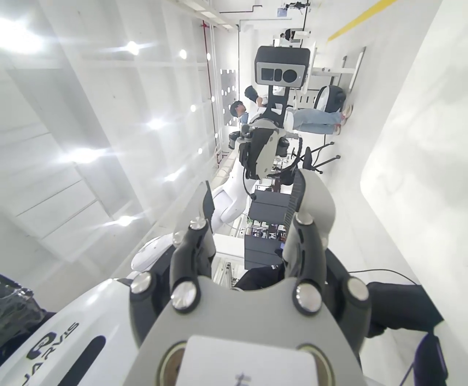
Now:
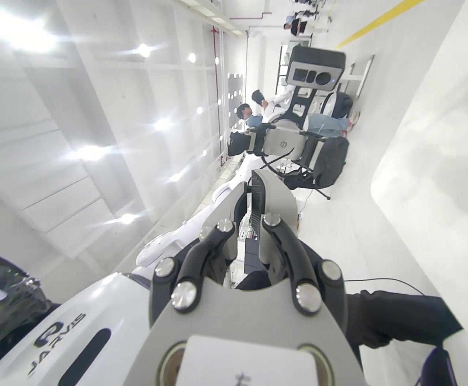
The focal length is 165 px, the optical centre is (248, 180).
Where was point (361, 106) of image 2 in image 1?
[353, 100]
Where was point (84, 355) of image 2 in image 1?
[79, 362]
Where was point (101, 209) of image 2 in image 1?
[98, 212]
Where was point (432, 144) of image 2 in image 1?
[416, 139]
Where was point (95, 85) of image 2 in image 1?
[83, 86]
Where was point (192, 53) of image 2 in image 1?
[183, 49]
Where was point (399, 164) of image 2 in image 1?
[385, 159]
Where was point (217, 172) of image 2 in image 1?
[214, 170]
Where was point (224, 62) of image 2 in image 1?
[216, 58]
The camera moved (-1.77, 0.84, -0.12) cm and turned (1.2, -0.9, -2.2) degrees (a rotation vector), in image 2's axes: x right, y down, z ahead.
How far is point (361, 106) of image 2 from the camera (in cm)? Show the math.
Same point in image 1: (353, 100)
Lens distortion: small
Corrected for the turn = (353, 100) rotated by (-1.2, 0.9, 2.2) degrees = (359, 108)
Parallax in x = 359 − 361 = -2 px, too small to triangulate
Depth ≈ 213.1 cm
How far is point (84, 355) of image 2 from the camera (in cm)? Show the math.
Same point in image 1: (79, 362)
Lens distortion: too large to triangulate
Depth ≈ 25.6 cm
